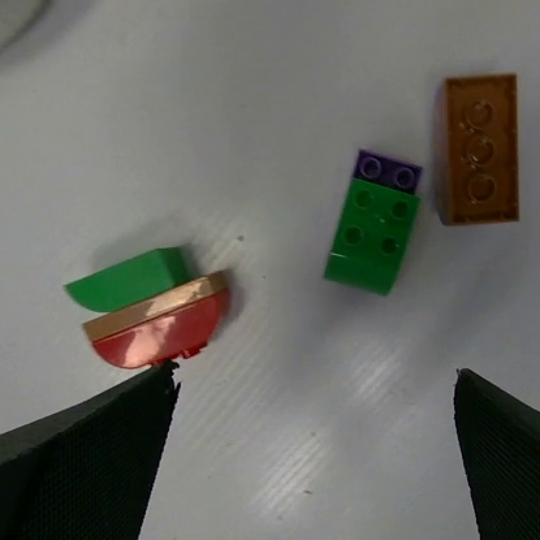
From the middle of the image, which direction, left or right, should a sideways sweep go so that it reaches the border having never met the purple brick @ (375, 168)?
Answer:
left
Moving the green lego @ (378, 214) away from the photo's centre by pulling: which side is the puller on, right or left?
Answer:
right
